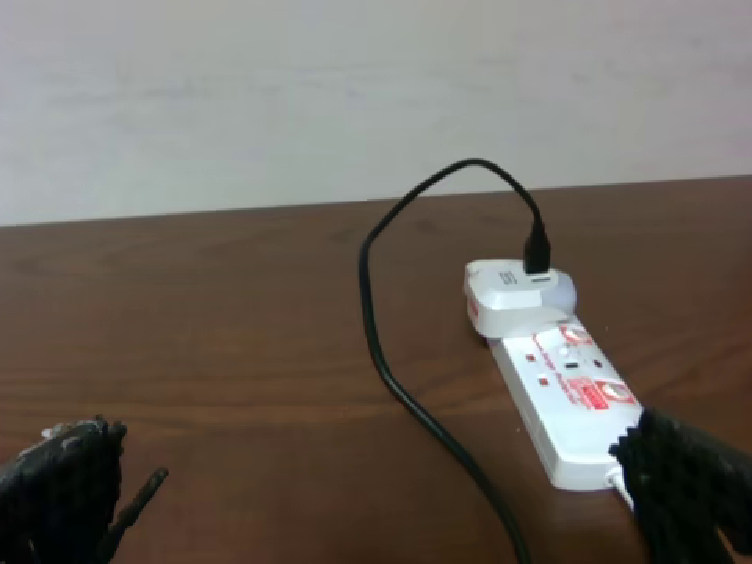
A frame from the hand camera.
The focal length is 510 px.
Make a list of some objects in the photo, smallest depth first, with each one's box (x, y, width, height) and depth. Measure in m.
1. white power strip: [465, 260, 177, 243], 0.290 m
2. black USB cable: [359, 158, 192, 406], 0.347 m

